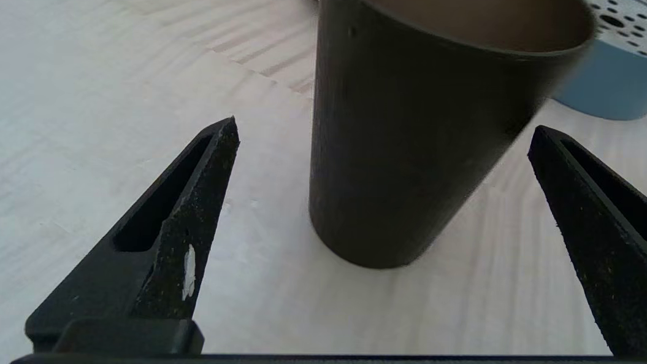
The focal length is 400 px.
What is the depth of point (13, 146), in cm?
19.3
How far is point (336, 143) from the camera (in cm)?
13.5
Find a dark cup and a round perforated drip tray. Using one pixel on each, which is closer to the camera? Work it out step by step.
Dark cup: at (459, 86), depth ~ 10.0 cm
Round perforated drip tray: at (638, 28), depth ~ 29.3 cm
Comparison: 10.0 < 29.3
Closer to the camera: dark cup
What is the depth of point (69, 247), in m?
0.16
